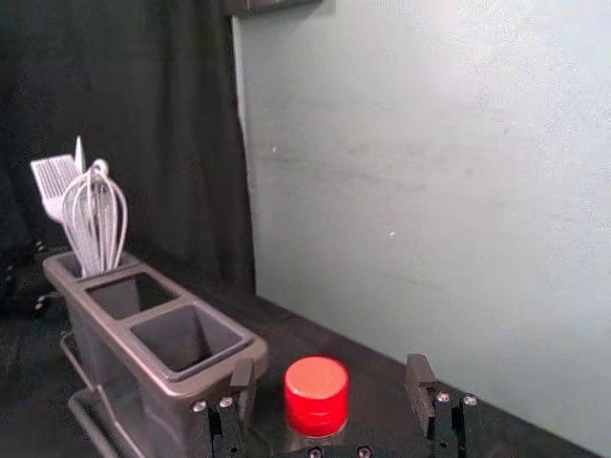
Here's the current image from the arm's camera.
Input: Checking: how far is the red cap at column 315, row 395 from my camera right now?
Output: 0.160 metres
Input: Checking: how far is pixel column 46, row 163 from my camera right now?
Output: 0.294 metres
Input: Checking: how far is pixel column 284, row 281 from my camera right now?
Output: 1.001 metres
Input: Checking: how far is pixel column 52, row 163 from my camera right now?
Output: 0.296 metres
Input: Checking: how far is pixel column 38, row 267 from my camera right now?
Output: 0.704 metres
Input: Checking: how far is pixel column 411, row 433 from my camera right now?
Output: 0.349 metres
